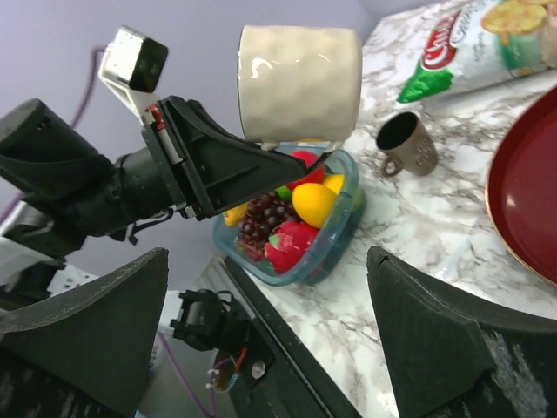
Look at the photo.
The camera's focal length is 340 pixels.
* **jaw tips to the red plate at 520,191 forward along the approach axis:** 18.9 centimeters.
* **the red plate lateral position vs fingertips:** Right by 28.8 centimeters.
* **the mug at 298,73 from gripper fingertips:** 13.8 centimeters.
